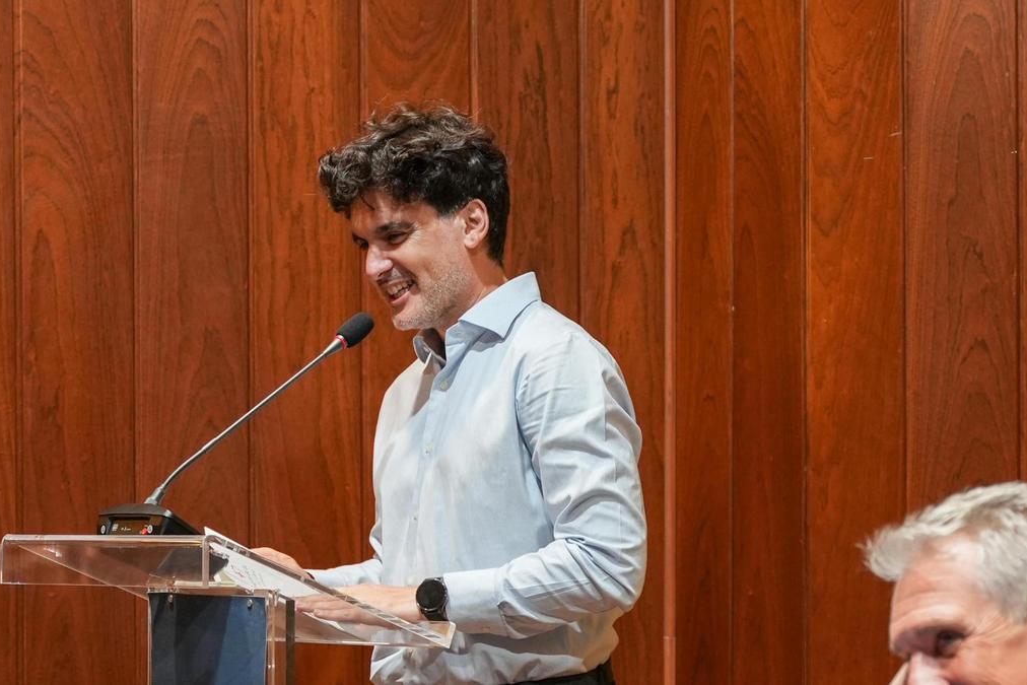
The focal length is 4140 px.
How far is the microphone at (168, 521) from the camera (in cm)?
488.8
